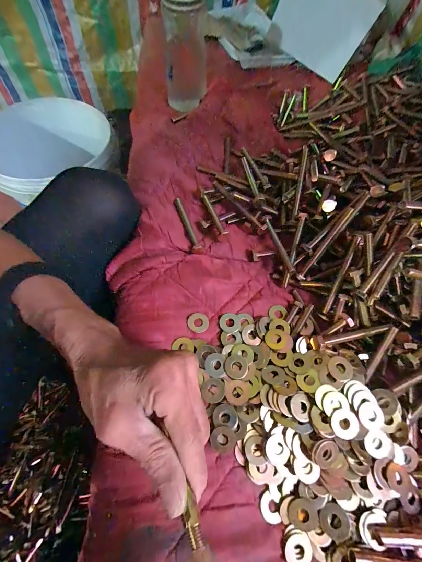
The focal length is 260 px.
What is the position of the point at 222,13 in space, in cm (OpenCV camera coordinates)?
(2.8, -66.5, 63.4)

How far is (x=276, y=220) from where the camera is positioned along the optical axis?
1.225 ft

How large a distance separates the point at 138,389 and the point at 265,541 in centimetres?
19.2

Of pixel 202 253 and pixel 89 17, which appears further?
pixel 89 17

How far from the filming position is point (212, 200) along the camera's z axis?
0.393m

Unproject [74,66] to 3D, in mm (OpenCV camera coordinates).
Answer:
(-391, -616, 734)

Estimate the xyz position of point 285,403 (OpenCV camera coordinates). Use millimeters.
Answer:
(73, 120, 250)

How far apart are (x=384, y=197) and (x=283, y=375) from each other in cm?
27.2

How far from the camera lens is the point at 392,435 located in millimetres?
248

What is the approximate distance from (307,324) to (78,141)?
0.774 meters

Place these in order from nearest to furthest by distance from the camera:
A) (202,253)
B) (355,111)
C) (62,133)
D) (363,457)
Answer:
(363,457) < (202,253) < (355,111) < (62,133)

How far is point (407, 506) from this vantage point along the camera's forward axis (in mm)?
238

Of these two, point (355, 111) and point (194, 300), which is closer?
point (194, 300)

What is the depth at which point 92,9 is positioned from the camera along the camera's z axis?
53.9cm

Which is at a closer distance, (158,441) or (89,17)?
(158,441)

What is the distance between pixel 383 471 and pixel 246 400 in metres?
0.139

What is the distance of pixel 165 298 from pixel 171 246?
0.228 ft

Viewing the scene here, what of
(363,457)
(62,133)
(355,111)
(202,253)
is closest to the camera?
(363,457)

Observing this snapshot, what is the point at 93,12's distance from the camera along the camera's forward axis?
553 millimetres

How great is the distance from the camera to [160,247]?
32.9 centimetres

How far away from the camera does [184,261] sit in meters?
0.324

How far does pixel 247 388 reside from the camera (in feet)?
0.873

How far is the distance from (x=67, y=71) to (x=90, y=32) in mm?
192
